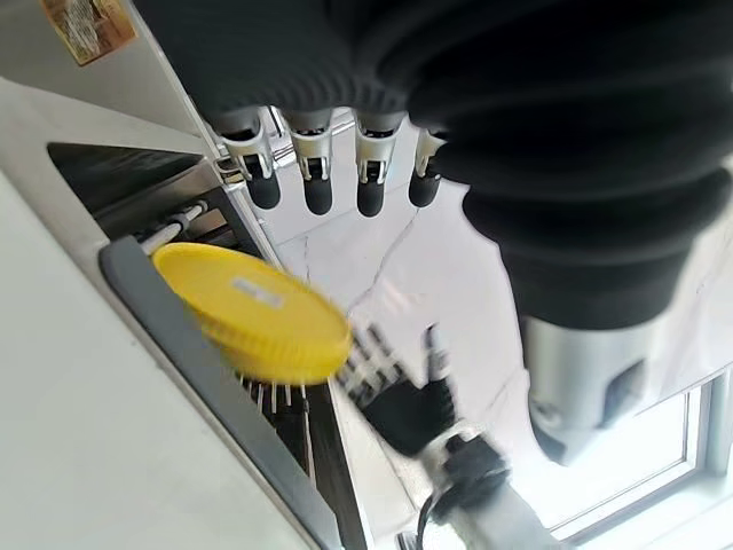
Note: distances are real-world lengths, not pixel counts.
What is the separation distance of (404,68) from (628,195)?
64mm

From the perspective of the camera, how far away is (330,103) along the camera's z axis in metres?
0.12

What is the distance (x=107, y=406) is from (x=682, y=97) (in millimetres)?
167

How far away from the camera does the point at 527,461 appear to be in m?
0.99

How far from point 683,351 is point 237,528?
3.854 feet

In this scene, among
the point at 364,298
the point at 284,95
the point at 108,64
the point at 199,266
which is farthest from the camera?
the point at 364,298

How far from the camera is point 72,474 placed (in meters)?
0.09

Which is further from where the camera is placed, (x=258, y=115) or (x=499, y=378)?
(x=499, y=378)

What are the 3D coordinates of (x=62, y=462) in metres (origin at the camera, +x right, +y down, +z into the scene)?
(-0.079, 0.043, 0.091)

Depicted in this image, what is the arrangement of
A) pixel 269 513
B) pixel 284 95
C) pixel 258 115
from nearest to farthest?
pixel 284 95, pixel 258 115, pixel 269 513

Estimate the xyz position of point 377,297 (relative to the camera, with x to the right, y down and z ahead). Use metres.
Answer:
(0.011, 0.008, 0.725)

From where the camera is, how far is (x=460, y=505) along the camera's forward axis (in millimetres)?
274

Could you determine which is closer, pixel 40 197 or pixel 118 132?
pixel 40 197

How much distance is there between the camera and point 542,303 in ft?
0.43

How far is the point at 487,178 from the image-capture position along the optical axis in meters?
0.10

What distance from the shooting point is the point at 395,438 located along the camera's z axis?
0.31 m

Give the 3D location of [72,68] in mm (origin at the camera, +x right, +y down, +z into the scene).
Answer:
(-344, -259, 411)

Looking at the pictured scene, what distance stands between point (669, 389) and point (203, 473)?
123.4cm

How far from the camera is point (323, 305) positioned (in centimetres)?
38.7

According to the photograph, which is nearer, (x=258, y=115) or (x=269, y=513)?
(x=258, y=115)

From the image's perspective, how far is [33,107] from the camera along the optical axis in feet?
0.45

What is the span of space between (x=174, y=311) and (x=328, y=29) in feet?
0.45

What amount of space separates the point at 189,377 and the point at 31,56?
19.15 inches
